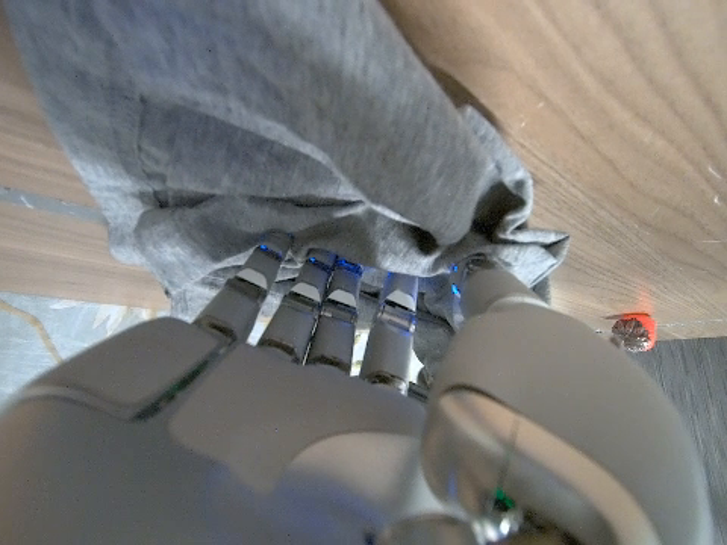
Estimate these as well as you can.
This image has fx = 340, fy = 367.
<question>Estimate depth: the spot at (x=620, y=79).</question>
<answer>11.5 cm.</answer>
<question>Estimate depth: the spot at (x=267, y=171).</question>
<answer>10.7 cm.</answer>
<question>Estimate depth: the spot at (x=589, y=130).</question>
<answer>13.6 cm.</answer>
